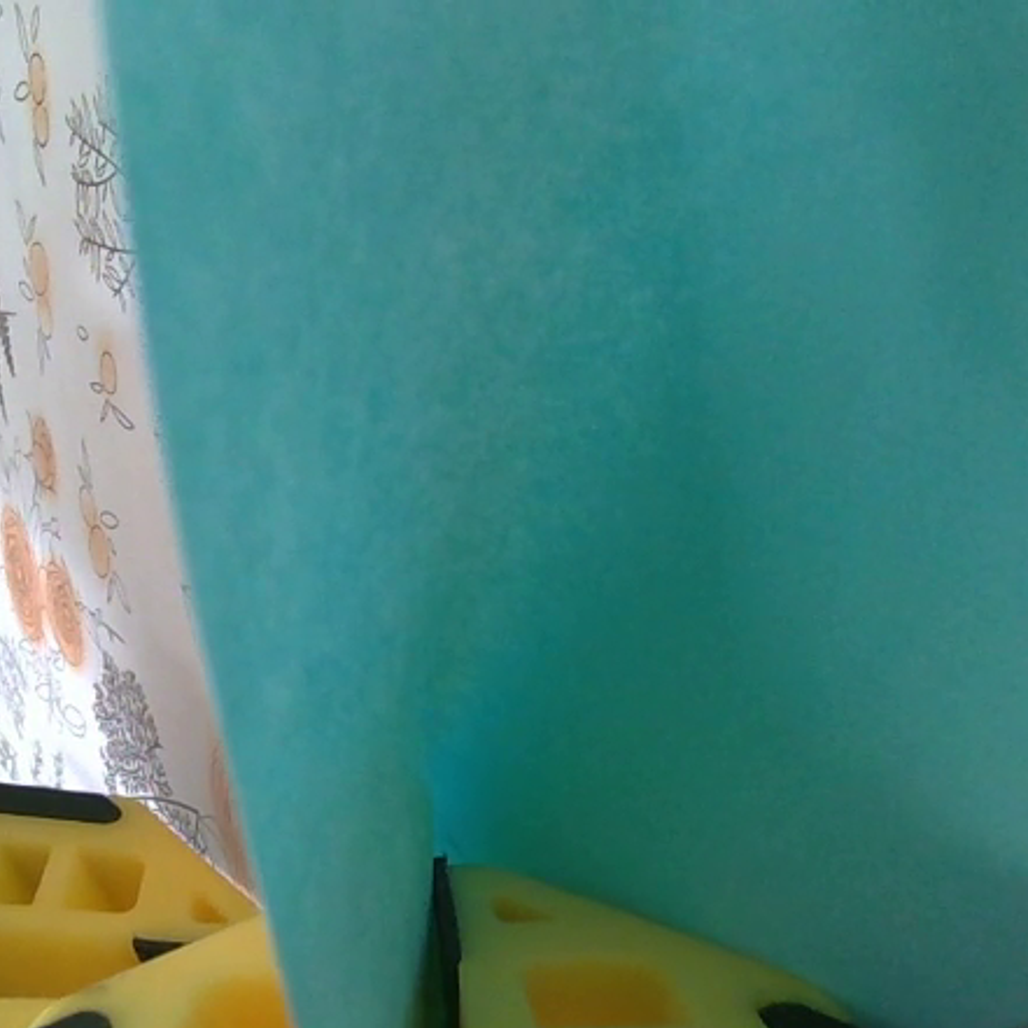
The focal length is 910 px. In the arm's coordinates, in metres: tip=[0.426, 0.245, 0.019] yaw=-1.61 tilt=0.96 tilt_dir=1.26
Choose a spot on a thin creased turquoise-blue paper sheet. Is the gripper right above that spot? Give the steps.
Thin creased turquoise-blue paper sheet: pixel (660, 378)
Going straight down, the gripper lands at: (490, 879)
Error right in the image ≈ 0.023 m
Error up in the image ≈ 0.053 m
Image right, in the arm's axes = (cos(yaw), sin(yaw)) = (cos(-1.61), sin(-1.61)) = (-0.039, -0.999)
Image up, in the arm's axes = (-sin(yaw), cos(yaw)) = (0.999, -0.039)
Move = error right × image right + error up × image up = 0.023 × (-0.039, -0.999) + 0.053 × (0.999, -0.039) = (0.052, -0.025) m
New position = tip + move = (0.426, 0.245) + (0.052, -0.025) = (0.478, 0.220) m
Distance to move = √(0.052² + (-0.025)²) = 0.058 m
Lined up (within 0.02 m)? 0.058 ≥ 0.02, so no
